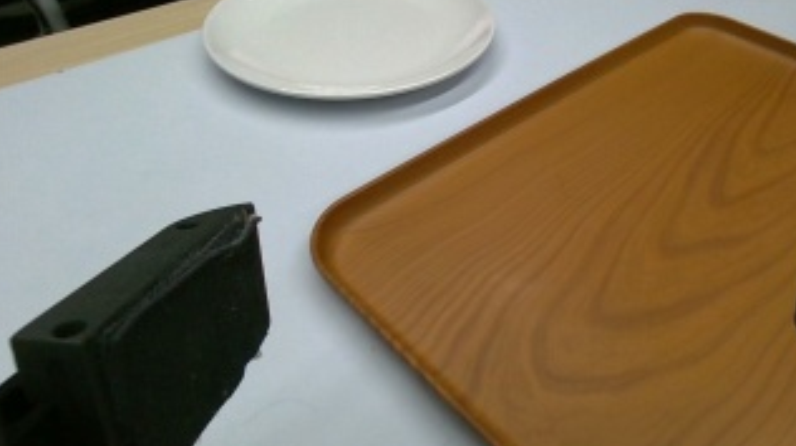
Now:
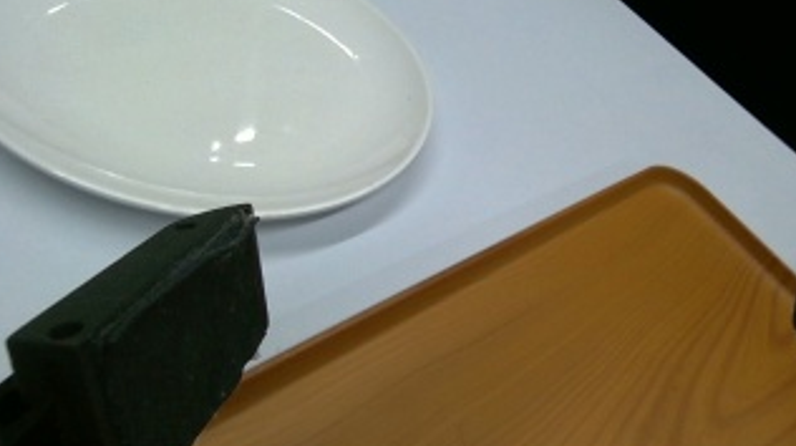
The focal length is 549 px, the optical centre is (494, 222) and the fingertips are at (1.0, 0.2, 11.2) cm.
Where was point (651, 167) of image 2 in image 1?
[678, 15]
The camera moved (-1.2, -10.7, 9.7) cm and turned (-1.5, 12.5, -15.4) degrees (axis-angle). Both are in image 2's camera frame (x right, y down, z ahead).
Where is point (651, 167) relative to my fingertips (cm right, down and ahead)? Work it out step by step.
Match in image 1: (678, 15)
Lens distortion: small
With the camera's turn undone = (678, 15) rotated by (1.5, -12.5, 15.4) degrees = (601, 49)
Shift in y = 49 - 167 = -118 px
Pixels from centre = 49 - 222 = -173 px
Depth = (focal length * move down - pixels from centre * move ahead) / shift = (549 * (-10.7) - (-173) * 9.7) / (-118) = (-5874.3 - (-1678.1)) / (-118) = -4196.2 / (-118) = 35.6 cm
Right of the camera = (x - centre x) * depth / focal length = (651 - 494) * 35.6 / 549 = 10.2 cm
Down from the camera = (y - centre y) * depth / focal length = (167 - 222) * 35.6 / 549 = -3.6 cm
From the fingertips = (right, down, depth) - fingertips = (10.2, -3.6, 35.6) - (1.0, 0.2, 11.2) = (9.2, -3.8, 24.4) cm
Between the fingers? no
